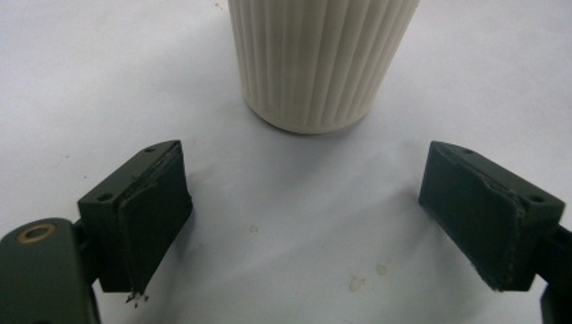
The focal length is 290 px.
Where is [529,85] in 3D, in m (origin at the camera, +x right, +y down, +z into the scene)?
(0.108, -0.034, 0.128)

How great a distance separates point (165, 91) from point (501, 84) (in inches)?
5.75

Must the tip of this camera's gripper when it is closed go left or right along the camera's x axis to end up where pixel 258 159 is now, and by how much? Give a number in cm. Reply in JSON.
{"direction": "left", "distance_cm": 2.0}

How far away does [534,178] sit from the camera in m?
0.109

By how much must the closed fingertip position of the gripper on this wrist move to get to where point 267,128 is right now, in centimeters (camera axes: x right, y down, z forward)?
(-1.7, -1.5, 0.4)

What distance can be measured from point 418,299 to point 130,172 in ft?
0.298

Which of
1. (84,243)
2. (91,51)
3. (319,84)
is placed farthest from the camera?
(91,51)

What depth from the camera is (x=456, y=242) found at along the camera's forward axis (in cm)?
7.9

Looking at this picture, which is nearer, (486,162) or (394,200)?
(486,162)

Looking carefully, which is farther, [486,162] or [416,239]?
[416,239]

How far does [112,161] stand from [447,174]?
0.369ft

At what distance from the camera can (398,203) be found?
0.104 m

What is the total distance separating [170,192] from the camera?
0.262ft

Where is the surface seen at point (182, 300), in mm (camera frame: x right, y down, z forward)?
(-31, 42, 89)

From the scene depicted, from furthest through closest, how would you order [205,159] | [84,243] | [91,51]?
1. [91,51]
2. [205,159]
3. [84,243]

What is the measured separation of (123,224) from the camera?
0.061 metres

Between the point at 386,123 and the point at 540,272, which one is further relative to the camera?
the point at 386,123

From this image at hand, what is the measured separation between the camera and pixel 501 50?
0.137 metres

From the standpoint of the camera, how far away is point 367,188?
0.347 feet

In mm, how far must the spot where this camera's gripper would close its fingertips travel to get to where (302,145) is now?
9

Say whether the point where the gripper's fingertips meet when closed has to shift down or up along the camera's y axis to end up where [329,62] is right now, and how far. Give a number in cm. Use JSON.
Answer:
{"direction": "up", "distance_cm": 3.0}

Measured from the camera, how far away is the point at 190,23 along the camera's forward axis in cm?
14.0

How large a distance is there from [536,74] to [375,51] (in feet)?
0.330

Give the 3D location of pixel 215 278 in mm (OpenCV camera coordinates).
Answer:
(-22, 37, 92)

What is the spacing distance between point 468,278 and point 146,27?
16.8cm

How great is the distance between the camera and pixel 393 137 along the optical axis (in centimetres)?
11.5

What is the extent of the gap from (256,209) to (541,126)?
121 millimetres
